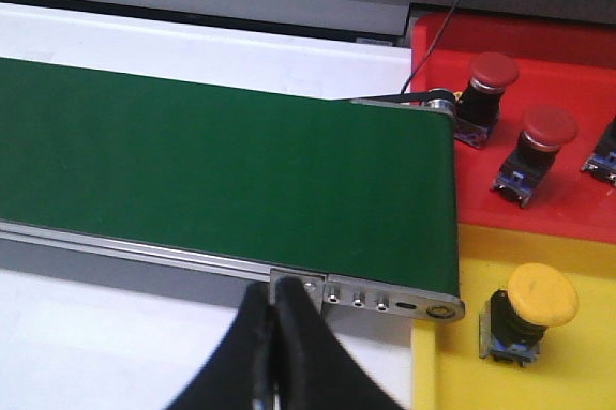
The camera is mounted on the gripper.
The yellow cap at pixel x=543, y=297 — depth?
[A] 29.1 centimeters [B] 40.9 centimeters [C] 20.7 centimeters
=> A
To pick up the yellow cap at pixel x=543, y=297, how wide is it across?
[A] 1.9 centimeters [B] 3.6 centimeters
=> B
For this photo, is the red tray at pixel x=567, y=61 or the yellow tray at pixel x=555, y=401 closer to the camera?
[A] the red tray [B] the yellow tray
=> B
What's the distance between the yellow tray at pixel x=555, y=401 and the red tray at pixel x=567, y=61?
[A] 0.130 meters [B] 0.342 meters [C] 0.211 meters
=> B
